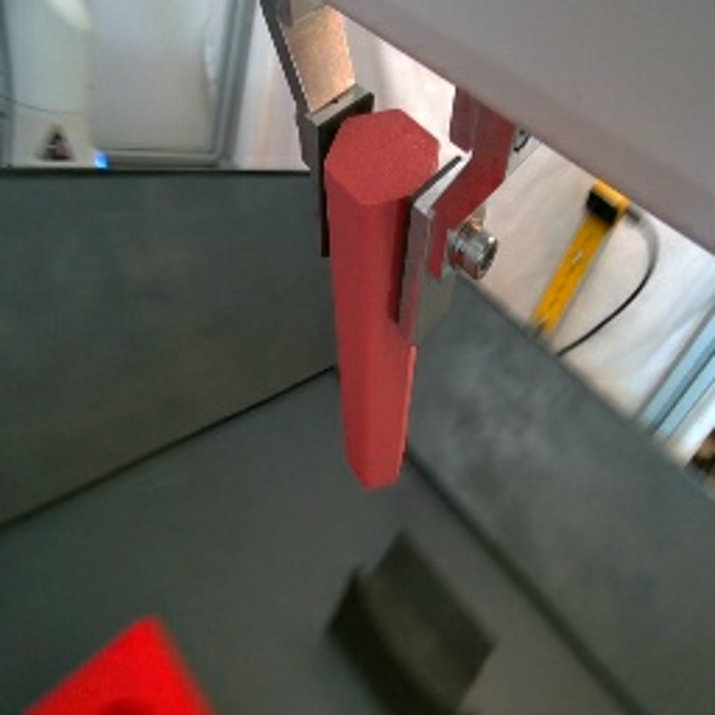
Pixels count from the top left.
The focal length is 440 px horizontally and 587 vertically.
how far away is the spot at (x=638, y=230) from the camera in this shot
A rough figure will do. Reply in plain English.
Answer:
The camera is 58 cm from the spot at (x=638, y=230).
how far away is the spot at (x=68, y=283) from the camera in this shot
A rough figure will do. Reply in plain English.
Answer:
The camera is 39 cm from the spot at (x=68, y=283).
how far away is the spot at (x=562, y=674) from the camera in this shot
A rough figure will do. Reply in plain English.
Answer:
The camera is 46 cm from the spot at (x=562, y=674).
how far away is the spot at (x=459, y=548) from the camera in this shot
A rough figure will do. Reply in plain English.
Answer:
The camera is 52 cm from the spot at (x=459, y=548).
how far away is the spot at (x=168, y=627) from the camera in this shot
A rough figure will do. Reply in plain English.
Answer:
The camera is 35 cm from the spot at (x=168, y=627).
how far away is the spot at (x=283, y=487) from the camera in this shot
A rough figure will do. Reply in plain English.
Answer:
The camera is 48 cm from the spot at (x=283, y=487).
